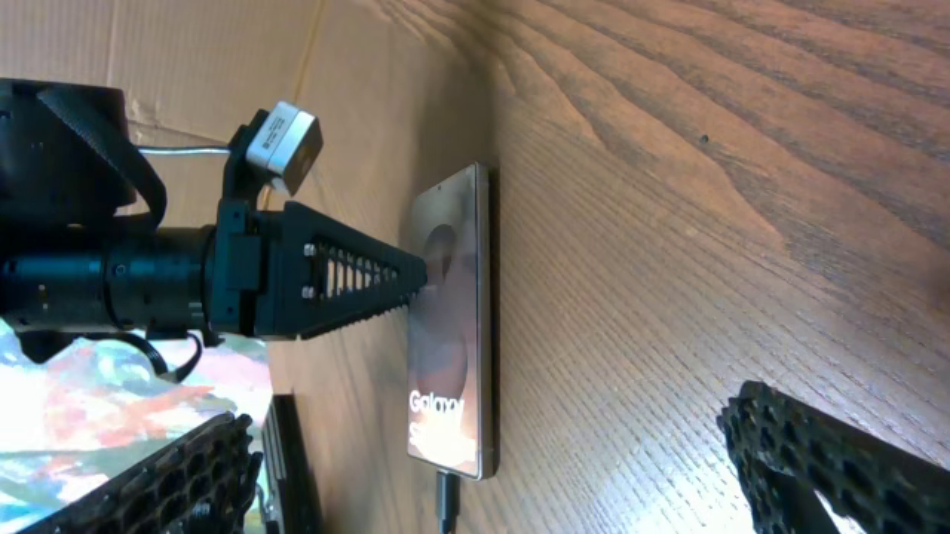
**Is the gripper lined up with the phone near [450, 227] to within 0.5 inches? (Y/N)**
N

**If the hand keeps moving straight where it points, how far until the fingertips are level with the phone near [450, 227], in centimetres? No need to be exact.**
About 18 centimetres

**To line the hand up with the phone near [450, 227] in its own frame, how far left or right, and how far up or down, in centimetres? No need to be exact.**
1 centimetre left; 2 centimetres down

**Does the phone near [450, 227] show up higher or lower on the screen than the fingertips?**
Higher

